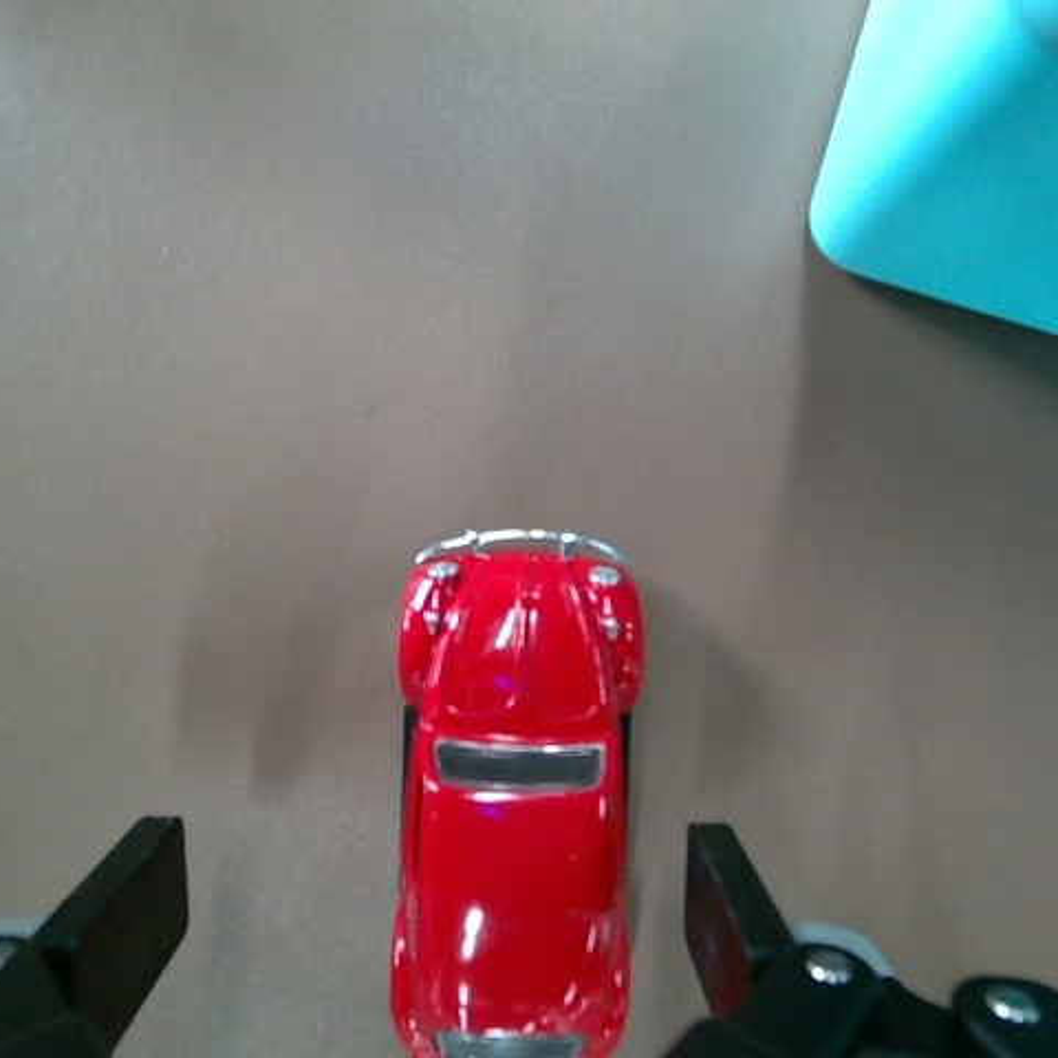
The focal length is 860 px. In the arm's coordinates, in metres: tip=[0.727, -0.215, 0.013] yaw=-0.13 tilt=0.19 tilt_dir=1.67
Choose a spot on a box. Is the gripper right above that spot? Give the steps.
Box: at (1032, 166)
Where the gripper would land: (442, 842)
Gap right in the picture ≈ 0.089 m
Gap up in the picture ≈ 0.107 m
Picture right, in the arm's axes = (cos(yaw), sin(yaw)) = (cos(-0.13), sin(-0.13)) = (0.992, -0.130)
Picture up, in the arm's axes = (-sin(yaw), cos(yaw)) = (0.130, 0.992)
Move = gap right · picture right + gap up · picture up = 0.089 · (0.992, -0.130) + 0.107 · (0.130, 0.992) = (0.102, 0.095) m
New position = tip + move = (0.727, -0.215) + (0.102, 0.095) = (0.829, -0.120) m
Distance to move = √(0.102² + 0.095²) = 0.139 m
Lined up (within 0.02 m)? 0.139 ≥ 0.02, so no
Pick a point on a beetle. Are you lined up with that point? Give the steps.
Beetle: at (516, 807)
Where the gripper would land: (442, 842)
Gap right in the picture ≈ 0.014 m
Gap up in the picture ≈ 0.010 m
Picture right, in the arm's axes = (cos(yaw), sin(yaw)) = (cos(-0.13), sin(-0.13)) = (0.992, -0.130)
Picture up, in the arm's axes = (-sin(yaw), cos(yaw)) = (0.130, 0.992)
Move = gap right · picture right + gap up · picture up = 0.014 · (0.992, -0.130) + 0.010 · (0.130, 0.992) = (0.015, 0.008) m
New position = tip + move = (0.727, -0.215) + (0.015, 0.008) = (0.742, -0.207) m
Distance to move = √(0.015² + 0.008²) = 0.017 m
Lined up (within 0.02 m)? 0.017 < 0.02, so yes
